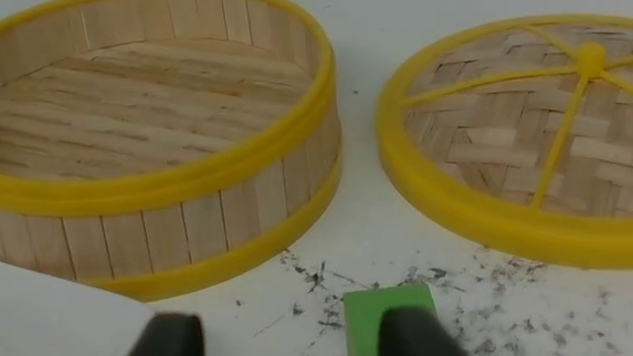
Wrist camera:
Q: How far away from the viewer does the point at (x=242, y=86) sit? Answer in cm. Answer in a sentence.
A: It's about 56.9 cm away.
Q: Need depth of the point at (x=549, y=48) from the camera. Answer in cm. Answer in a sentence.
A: It's roughly 56.1 cm from the lens.
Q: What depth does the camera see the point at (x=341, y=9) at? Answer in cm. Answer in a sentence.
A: It's about 70.6 cm away.
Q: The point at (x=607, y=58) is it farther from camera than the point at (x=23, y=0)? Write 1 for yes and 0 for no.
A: 0
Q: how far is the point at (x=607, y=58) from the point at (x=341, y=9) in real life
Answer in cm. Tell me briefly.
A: Approximately 22.0 cm.
